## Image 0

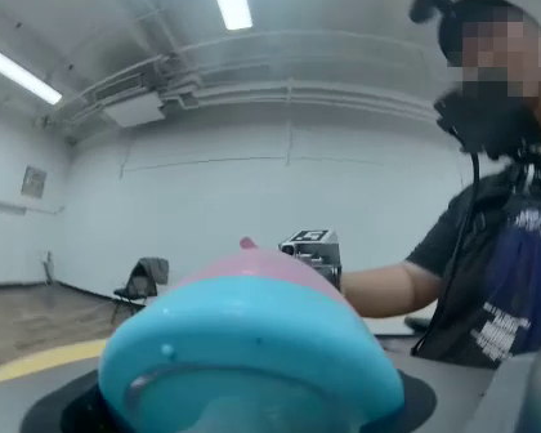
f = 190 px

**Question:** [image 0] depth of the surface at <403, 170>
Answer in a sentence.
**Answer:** It's 8.2 ft away.

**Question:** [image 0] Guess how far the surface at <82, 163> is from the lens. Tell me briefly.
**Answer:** Maybe 9.8 ft.

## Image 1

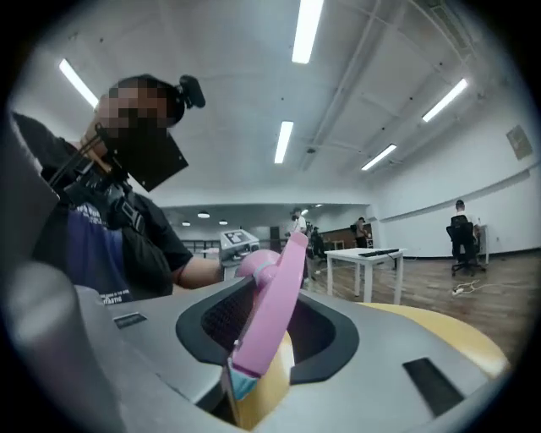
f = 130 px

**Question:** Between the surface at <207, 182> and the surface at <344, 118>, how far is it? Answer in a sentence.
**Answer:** The distance is about 15.4 ft.

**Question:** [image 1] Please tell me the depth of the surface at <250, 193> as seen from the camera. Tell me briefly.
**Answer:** Maybe 14.3 ft.

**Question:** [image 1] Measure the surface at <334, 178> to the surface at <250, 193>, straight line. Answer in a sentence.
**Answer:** My estimate is 10.9 ft.

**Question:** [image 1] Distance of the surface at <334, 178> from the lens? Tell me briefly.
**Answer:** About 15.3 ft.

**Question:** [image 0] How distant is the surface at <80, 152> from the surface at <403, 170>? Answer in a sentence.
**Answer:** They're about 19.6 ft apart.

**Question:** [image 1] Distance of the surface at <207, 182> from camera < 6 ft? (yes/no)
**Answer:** no

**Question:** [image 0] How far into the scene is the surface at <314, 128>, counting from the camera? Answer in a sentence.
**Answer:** I'd estimate 8.9 ft.

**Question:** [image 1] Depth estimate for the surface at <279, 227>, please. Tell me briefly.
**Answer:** Depth: 20.4 ft.

